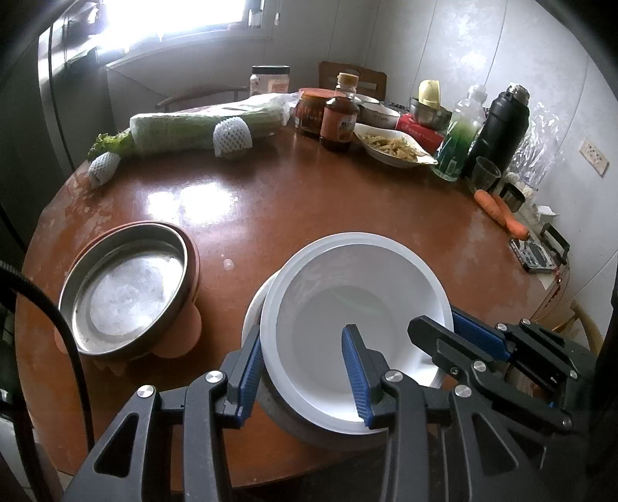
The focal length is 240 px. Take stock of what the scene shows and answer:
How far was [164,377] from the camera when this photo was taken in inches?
6.01

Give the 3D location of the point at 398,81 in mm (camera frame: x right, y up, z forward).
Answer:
(505, 1039, 923)

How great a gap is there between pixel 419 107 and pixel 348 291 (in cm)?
51.3

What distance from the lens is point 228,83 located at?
37.44 inches

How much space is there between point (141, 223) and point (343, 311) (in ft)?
0.67

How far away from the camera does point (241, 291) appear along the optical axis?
0.692 feet

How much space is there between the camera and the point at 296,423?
0.11 meters

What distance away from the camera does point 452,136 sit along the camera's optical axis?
350mm

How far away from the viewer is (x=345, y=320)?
155mm

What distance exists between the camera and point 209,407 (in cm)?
6.2

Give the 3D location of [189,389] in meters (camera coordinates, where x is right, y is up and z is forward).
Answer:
(-0.041, -0.042, 0.068)

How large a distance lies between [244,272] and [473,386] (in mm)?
205

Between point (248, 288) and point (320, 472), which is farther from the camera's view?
point (248, 288)

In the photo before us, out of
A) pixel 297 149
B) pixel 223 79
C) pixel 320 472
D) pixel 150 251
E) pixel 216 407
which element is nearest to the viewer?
pixel 216 407

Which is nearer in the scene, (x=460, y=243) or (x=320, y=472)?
(x=320, y=472)

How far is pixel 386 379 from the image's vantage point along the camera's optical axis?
0.08 meters

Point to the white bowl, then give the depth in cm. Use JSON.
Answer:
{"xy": [355, 309], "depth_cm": 15.8}

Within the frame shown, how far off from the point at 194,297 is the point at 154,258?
0.07 meters
